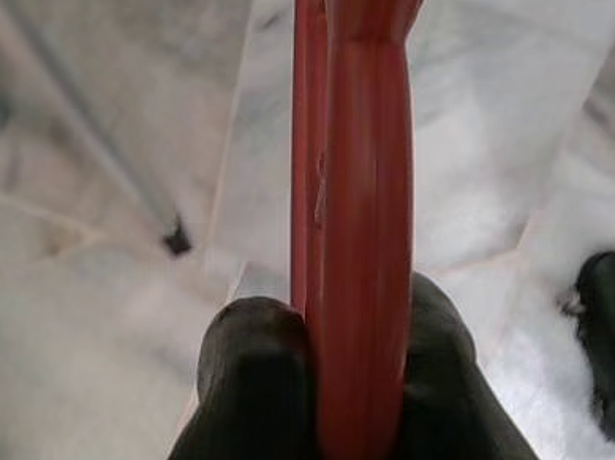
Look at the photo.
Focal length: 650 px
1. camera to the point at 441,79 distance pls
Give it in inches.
Around 26.1 in.
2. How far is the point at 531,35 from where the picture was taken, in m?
It's about 0.661 m away.
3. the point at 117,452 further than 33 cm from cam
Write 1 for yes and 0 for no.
1
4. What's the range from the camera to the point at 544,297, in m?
0.653 m from the camera.
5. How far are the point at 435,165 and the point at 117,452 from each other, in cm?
Somewhere around 45.2 cm.
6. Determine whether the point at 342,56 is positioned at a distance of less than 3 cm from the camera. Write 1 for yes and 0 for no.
0
